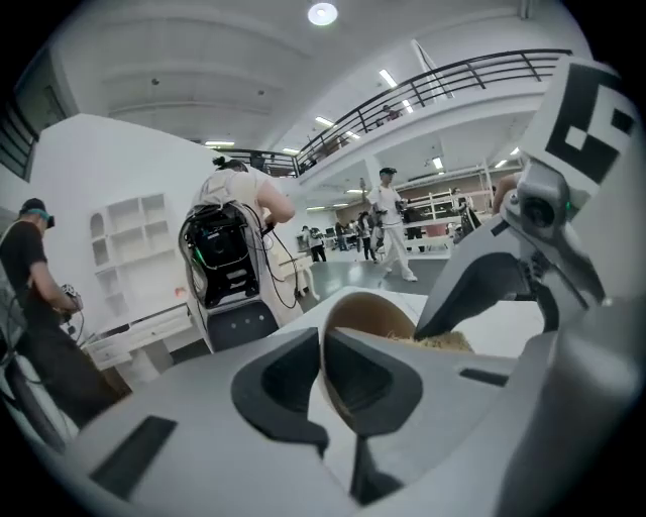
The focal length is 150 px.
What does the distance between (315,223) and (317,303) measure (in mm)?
4081

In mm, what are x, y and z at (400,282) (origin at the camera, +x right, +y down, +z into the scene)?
(1301, 430, 2315)

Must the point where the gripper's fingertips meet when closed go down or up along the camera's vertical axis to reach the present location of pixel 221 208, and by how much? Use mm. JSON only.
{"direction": "up", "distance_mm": 231}

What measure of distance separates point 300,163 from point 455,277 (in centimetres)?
560.3

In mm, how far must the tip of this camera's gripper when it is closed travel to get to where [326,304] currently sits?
477

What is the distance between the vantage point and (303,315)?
522 millimetres

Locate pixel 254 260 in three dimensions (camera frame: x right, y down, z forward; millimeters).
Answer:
(-248, 15, 546)

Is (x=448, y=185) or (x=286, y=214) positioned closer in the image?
(x=286, y=214)

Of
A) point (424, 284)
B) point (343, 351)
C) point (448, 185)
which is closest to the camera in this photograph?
point (343, 351)

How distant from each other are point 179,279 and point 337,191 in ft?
16.615

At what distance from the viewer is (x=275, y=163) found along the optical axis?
4298 mm

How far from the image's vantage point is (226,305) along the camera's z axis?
0.509 m

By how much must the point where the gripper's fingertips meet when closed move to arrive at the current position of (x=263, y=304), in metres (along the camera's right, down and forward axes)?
(-0.223, 0.130, 0.431)

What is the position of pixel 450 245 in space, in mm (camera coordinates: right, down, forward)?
(2961, -233, 2857)

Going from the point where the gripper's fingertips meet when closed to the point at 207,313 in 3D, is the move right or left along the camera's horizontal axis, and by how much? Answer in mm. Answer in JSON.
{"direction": "left", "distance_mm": 456}

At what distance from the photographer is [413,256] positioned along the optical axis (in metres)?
3.349

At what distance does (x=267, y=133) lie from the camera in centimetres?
374.7

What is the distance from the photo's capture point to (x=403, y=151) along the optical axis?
2973 mm

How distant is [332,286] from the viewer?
109.93 inches

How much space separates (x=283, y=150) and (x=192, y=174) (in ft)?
12.807

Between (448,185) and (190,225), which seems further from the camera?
(448,185)

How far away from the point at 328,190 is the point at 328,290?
12.405 feet

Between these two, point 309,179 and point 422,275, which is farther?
point 309,179

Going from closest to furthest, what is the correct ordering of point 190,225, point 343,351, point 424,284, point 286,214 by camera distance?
point 343,351, point 190,225, point 286,214, point 424,284

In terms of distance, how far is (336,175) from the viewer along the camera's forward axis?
3.995 meters

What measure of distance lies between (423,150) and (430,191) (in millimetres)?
1201

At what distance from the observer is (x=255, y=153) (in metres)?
3.795
